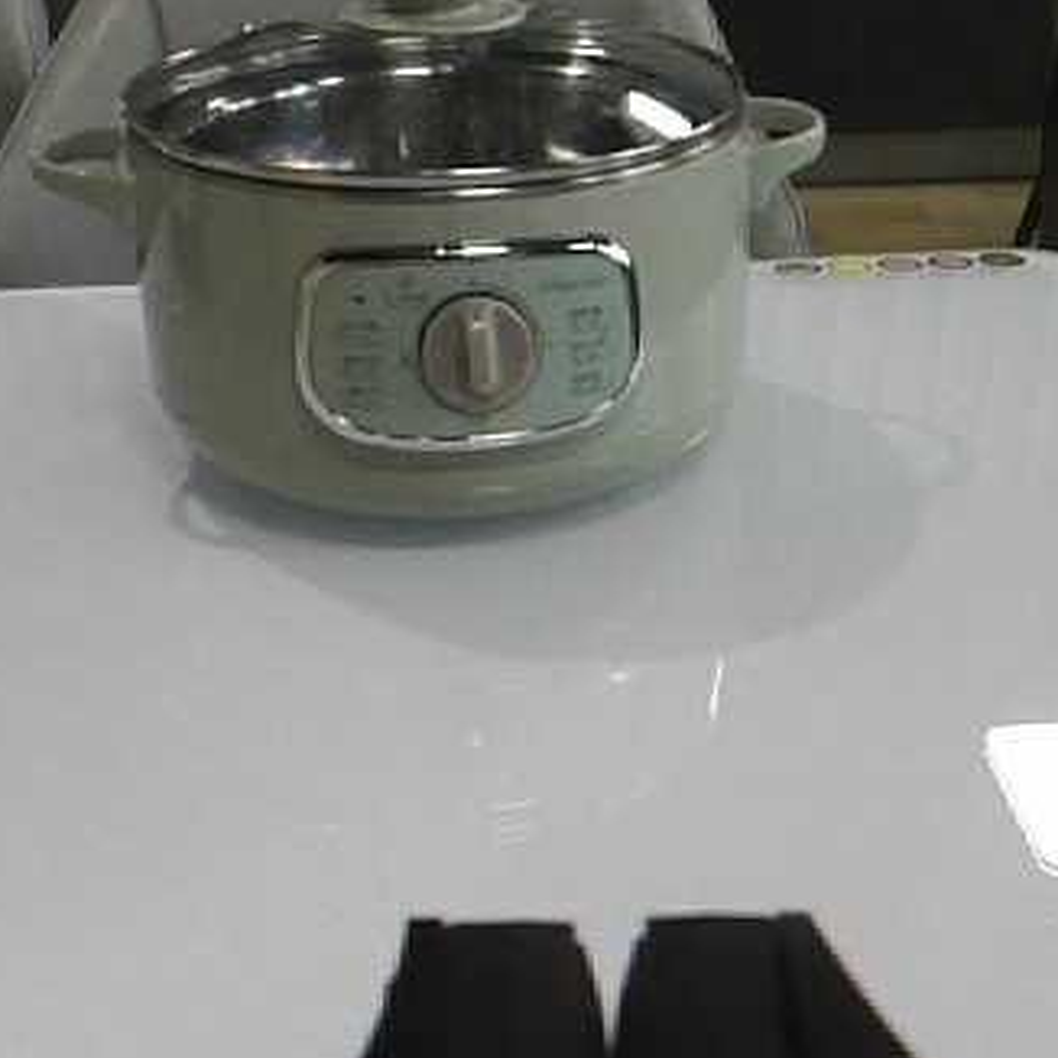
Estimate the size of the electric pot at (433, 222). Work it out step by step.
Real size ≈ 25.3 cm
Opposite edges: (165, 403), (735, 79)
Apparent size = sqrt((735 - 165)^2 + (403 - 79)^2) = 656 px
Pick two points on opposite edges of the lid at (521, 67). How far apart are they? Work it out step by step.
Real size ≈ 20.9 cm
Opposite edges: (212, 48), (736, 81)
Apparent size = sqrt((736 - 212)^2 + (81 - 48)^2) = 525 px
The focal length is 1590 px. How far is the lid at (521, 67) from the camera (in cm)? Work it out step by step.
Distance = focal length * real size / apparent size = 1590 * 20.9 / 525 = 63.3 cm
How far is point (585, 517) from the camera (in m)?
0.625
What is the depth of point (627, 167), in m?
0.549
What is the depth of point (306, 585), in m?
0.581
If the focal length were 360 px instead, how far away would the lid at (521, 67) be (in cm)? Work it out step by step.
Distance = focal length * real size / apparent size = 360 * 20.9 / 525 = 14.3 cm
